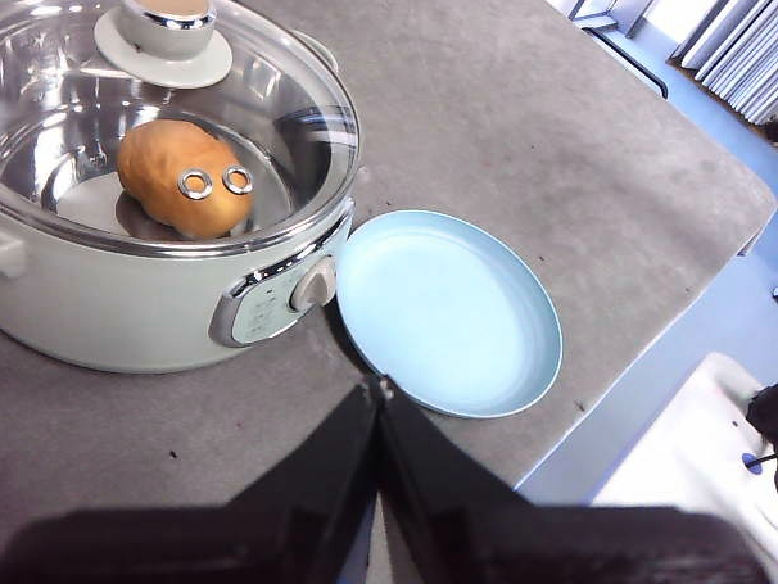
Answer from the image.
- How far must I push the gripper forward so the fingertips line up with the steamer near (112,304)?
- roughly 15.6 cm
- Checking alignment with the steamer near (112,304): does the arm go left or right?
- left
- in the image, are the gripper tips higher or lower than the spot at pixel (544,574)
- higher
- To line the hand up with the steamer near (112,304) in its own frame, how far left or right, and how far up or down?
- 13.3 cm to the left and 4.5 cm down
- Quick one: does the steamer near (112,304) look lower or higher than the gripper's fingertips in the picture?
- higher
